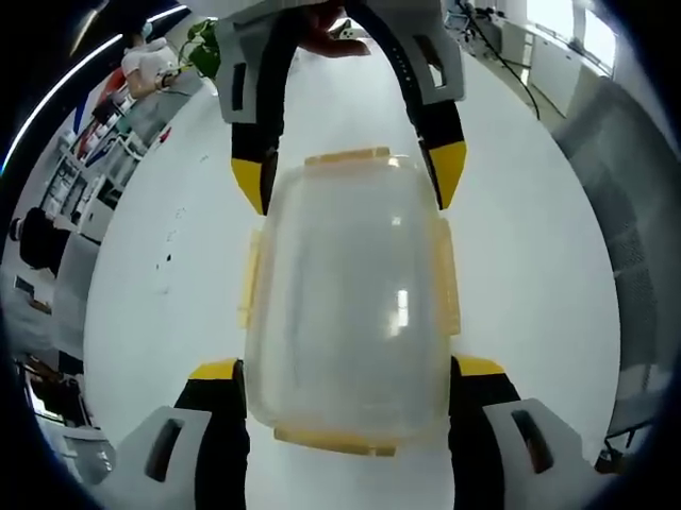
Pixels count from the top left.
Input: Give me the range from the camera to the spot at pixel <341, 201>. No need to be exact.
Output: 18 centimetres
Input: What's the range from the camera to the spot at pixel <420, 232>? No need to be exact.
Output: 16 centimetres
Input: What is the depth value of the spot at pixel <366, 73>? No need to be exact.
Output: 35 centimetres
Input: Please report the distance between the lens and the spot at pixel <332, 284>. No need to be exact.
Output: 16 centimetres
Input: At what distance from the camera does the spot at pixel <231, 91> appear? No need to be exact.
Output: 8 centimetres
Input: Which of these two is further from the camera: the spot at pixel <375, 106>, the spot at pixel <312, 241>?
Output: The spot at pixel <375, 106>
Input: Distance of the spot at pixel <375, 106> relative to the spot at pixel <231, 91>? No need to be exact.
Output: 27 centimetres
